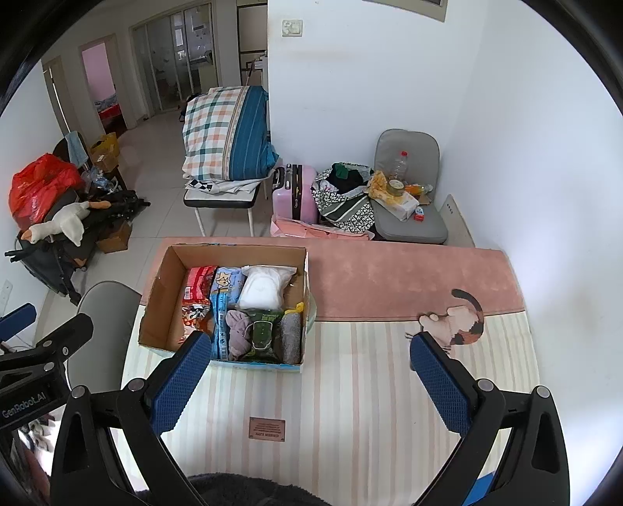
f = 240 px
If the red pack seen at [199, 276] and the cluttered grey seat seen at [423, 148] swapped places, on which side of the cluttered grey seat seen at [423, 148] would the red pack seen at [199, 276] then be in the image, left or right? right
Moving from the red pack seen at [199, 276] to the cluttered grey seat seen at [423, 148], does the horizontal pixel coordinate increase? yes
